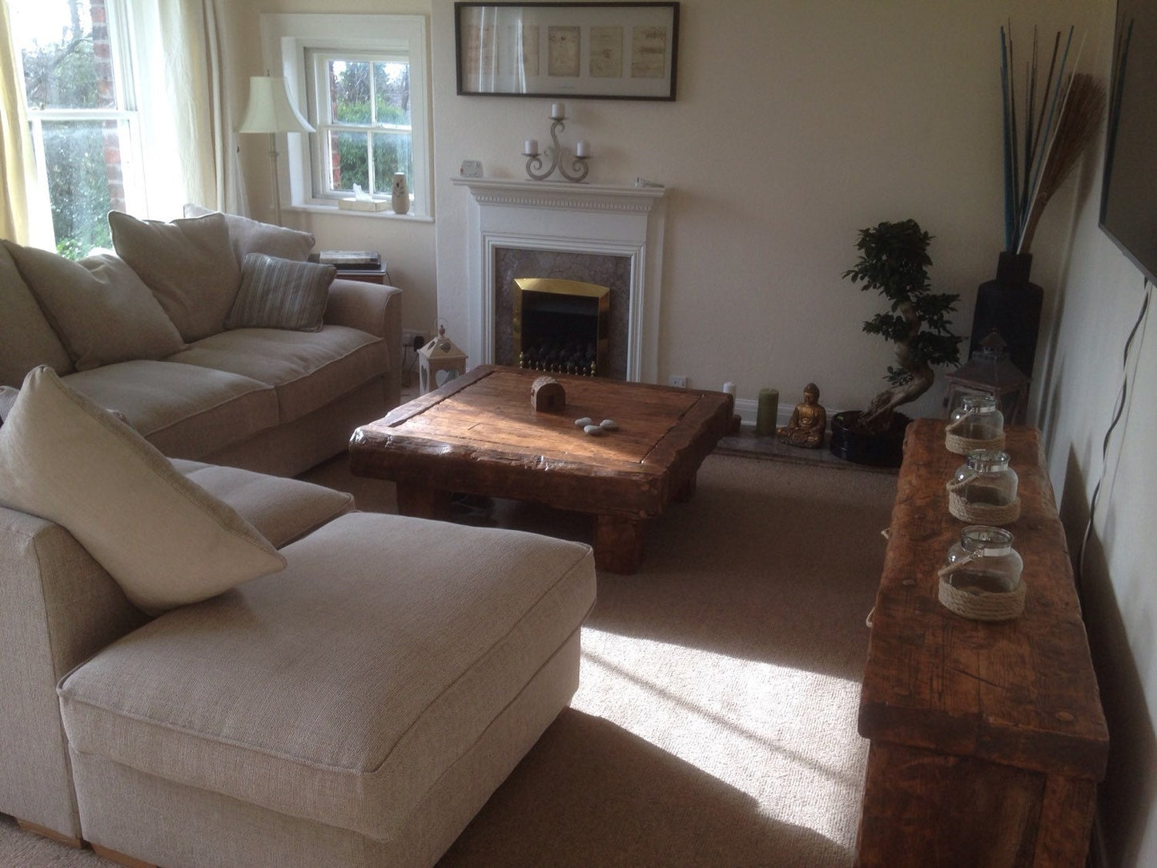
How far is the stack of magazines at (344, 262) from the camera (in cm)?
500.4
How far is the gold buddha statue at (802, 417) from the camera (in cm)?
433.2
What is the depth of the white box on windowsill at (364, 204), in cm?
537.9
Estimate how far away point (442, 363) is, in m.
4.000
